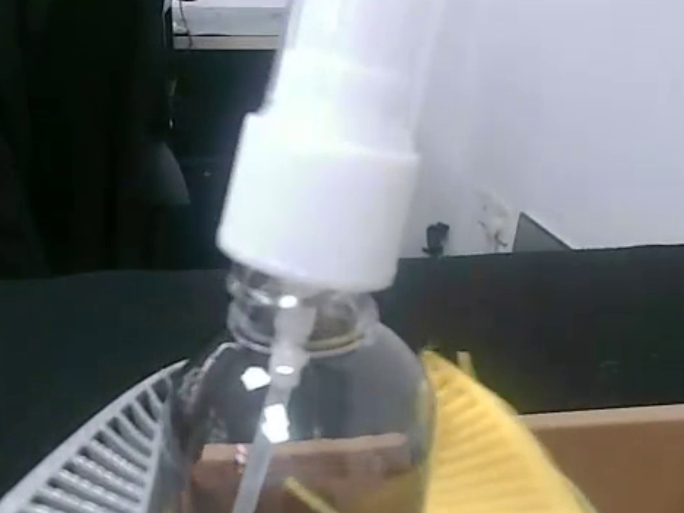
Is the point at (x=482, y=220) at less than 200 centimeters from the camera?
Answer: yes
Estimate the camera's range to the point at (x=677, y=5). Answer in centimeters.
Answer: It's about 90.2 centimeters away.
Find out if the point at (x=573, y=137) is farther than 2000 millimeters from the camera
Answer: no
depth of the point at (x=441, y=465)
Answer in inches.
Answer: The point at (x=441, y=465) sits about 4.0 inches away.
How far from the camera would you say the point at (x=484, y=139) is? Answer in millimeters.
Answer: I'd say 1394 millimeters.
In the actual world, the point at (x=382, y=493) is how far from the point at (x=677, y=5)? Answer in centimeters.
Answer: Straight line: 98.3 centimeters.
